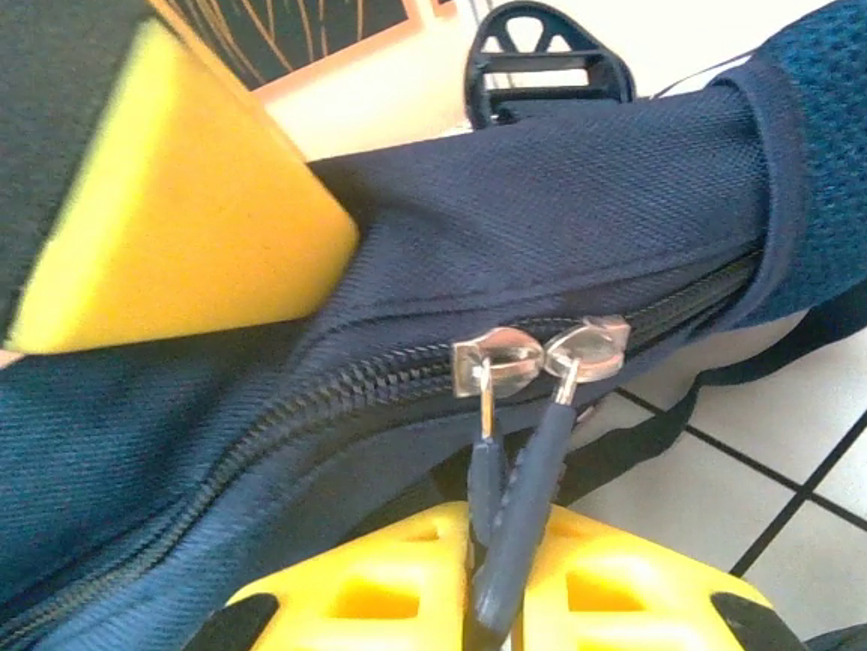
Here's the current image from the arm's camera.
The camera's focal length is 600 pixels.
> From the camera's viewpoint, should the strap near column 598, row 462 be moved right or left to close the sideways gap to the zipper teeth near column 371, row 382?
left
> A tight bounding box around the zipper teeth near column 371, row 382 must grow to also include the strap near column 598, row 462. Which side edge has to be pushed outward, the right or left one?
right
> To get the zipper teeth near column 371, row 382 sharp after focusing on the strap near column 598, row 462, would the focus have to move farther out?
no
